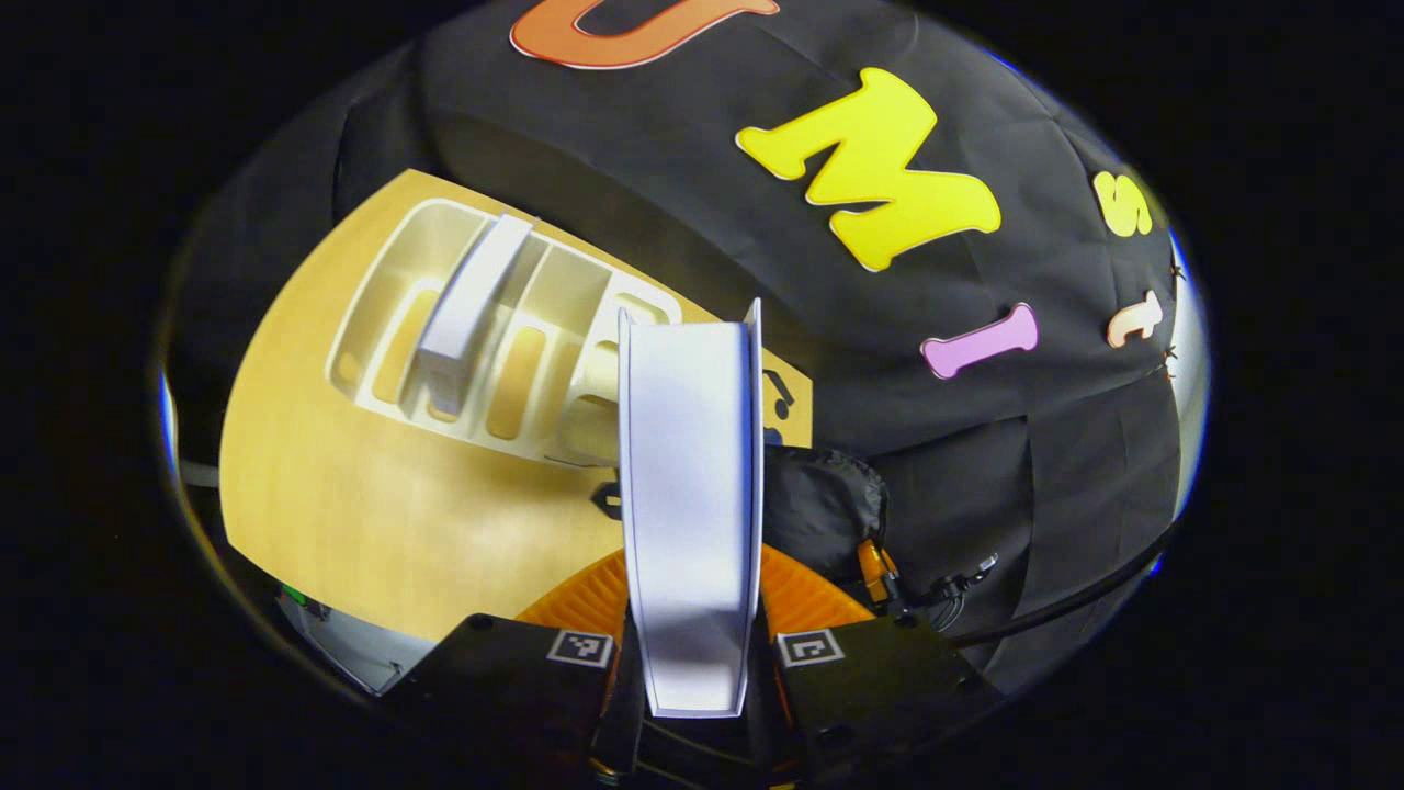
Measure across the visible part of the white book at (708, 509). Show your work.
Physical size: about 4.1 cm
Edge pixels: (621, 510), (762, 509)
Size in the image = sqrt((762 - 621)^2 + (510 - 509)^2) = 141 px
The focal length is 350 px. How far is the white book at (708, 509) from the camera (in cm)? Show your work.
Distance = focal length * physical size / size in the image = 350 * 4.1 / 141 = 10.2 cm
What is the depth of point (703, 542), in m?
0.095
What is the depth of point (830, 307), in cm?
62.3
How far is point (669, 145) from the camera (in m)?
0.335
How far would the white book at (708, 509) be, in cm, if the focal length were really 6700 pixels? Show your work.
Distance = focal length * physical size / size in the image = 6700 * 4.1 / 141 = 194.8 cm
